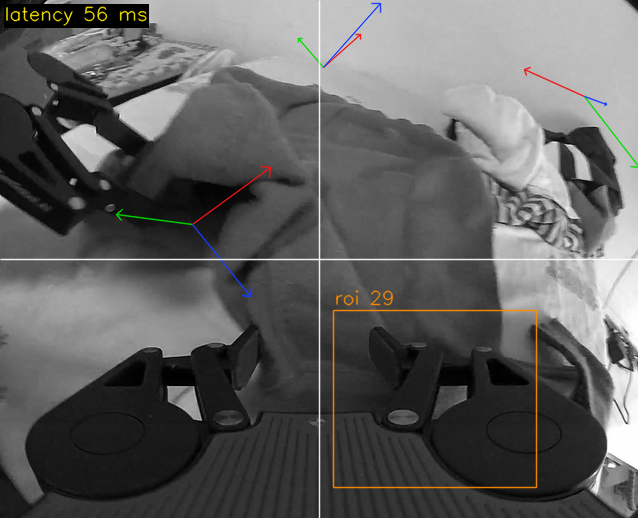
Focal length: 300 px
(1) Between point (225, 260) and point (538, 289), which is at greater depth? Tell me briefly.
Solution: Point (538, 289).
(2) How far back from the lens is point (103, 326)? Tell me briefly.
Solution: It's roughly 14.7 centimetres from the lens.
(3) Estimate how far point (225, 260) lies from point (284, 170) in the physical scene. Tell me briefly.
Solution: Somewhere around 6.2 centimetres.
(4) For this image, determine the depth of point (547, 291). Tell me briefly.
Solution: Around 27.5 centimetres.
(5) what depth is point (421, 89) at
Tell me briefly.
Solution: Estimated at 53.4 centimetres.
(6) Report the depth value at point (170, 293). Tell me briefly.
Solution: About 17.5 centimetres.
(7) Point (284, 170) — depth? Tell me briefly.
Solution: Roughly 16.5 centimetres from the viewpoint.
